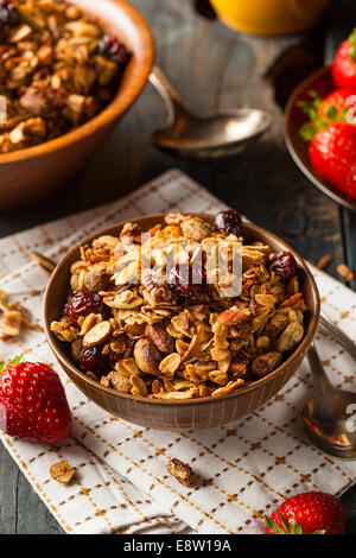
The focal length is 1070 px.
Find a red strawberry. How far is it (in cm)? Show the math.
Pixel: (307, 515)
Opposite edges: (265, 520), (343, 512)
Apparent size = √((343 - 265)² + (520 - 512)²) = 78 px
Actual size ≈ 3.5 cm
Depth = focal length · actual size / apparent size = 1070 · 3.5 / 78 = 48.0 cm
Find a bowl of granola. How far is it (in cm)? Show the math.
Pixel: (182, 317)
Opposite edges: (44, 324), (317, 312)
Apparent size = √((317 - 44)² + (324 - 312)²) = 273 px
Actual size ≈ 12.8 cm
Depth = focal length · actual size / apparent size = 1070 · 12.8 / 273 = 50.2 cm
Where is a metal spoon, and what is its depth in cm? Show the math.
Pixel: (204, 127)
Opposite edges: (169, 119), (255, 138)
Apparent size = √((255 - 169)² + (138 - 119)²) = 88 px
Actual size ≈ 5.7 cm
Depth = focal length · actual size / apparent size = 1070 · 5.7 / 88 = 69.3 cm
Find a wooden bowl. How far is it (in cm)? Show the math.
Pixel: (191, 406)
Opposite edges: (51, 347), (303, 356)
Apparent size = √((303 - 51)² + (356 - 347)²) = 252 px
Actual size ≈ 11.5 cm
Depth = focal length · actual size / apparent size = 1070 · 11.5 / 252 = 48.8 cm
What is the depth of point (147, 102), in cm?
74.3
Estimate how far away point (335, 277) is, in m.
0.62
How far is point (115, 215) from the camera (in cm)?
65.0
